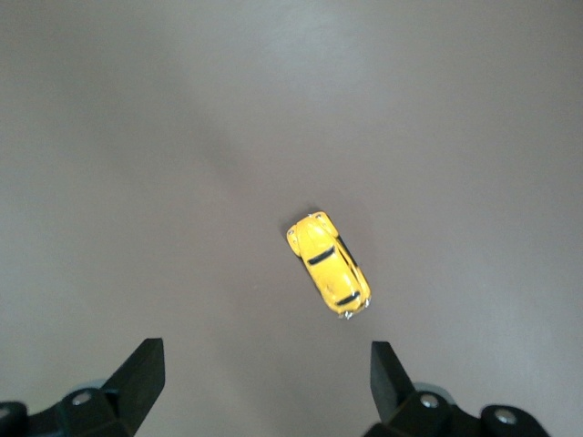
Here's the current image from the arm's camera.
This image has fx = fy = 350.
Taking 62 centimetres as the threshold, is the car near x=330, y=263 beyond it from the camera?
no

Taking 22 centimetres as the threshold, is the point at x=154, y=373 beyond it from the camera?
no

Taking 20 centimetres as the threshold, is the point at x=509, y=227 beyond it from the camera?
yes

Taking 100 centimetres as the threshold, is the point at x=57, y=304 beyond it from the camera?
no

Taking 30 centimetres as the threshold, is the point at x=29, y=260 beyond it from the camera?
yes

